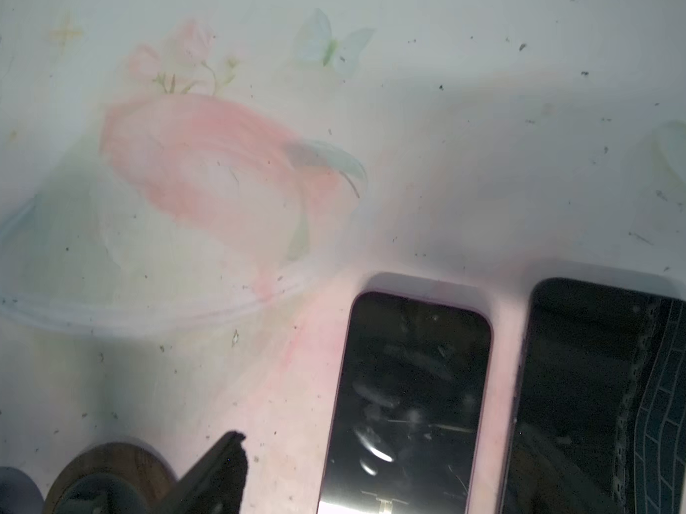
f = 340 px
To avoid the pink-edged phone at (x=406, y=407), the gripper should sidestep left.
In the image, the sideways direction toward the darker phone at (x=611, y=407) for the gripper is right.
